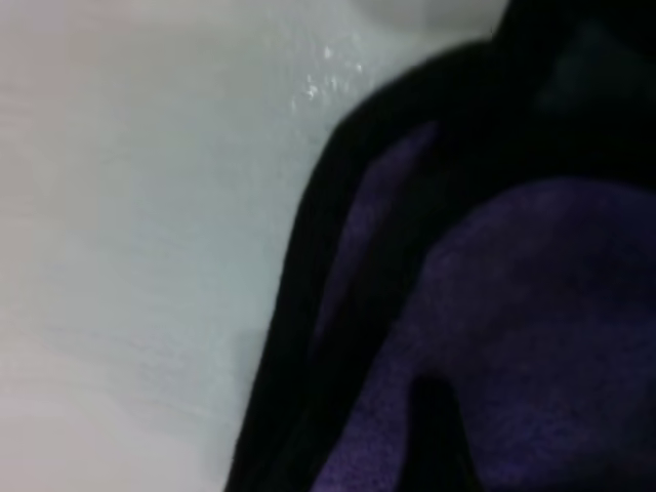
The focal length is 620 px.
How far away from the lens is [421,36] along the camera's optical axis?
0.358 feet

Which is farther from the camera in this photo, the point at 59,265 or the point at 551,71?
the point at 59,265

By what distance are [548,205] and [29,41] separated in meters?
0.097

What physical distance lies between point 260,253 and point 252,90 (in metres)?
0.032

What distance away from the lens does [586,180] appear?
104mm

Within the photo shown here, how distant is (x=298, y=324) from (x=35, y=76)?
0.222ft

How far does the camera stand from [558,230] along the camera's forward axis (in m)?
0.107

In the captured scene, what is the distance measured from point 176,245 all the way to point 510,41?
0.238 ft

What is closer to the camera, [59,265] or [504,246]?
[504,246]

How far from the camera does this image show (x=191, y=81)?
115mm

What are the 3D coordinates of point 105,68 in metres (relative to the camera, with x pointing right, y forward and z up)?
(-0.040, 0.116, 0.034)

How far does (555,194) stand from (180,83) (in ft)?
0.227

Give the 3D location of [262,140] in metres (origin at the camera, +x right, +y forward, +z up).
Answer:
(-0.011, 0.118, 0.021)

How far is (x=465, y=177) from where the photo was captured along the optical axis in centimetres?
10.7

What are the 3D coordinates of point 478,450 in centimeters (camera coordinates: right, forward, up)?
(3.0, 12.2, -3.9)

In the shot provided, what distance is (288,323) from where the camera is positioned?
4.84 inches

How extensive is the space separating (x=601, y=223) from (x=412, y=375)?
0.140ft

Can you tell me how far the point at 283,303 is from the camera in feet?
0.406

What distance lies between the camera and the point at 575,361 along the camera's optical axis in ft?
0.375

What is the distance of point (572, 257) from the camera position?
108 millimetres
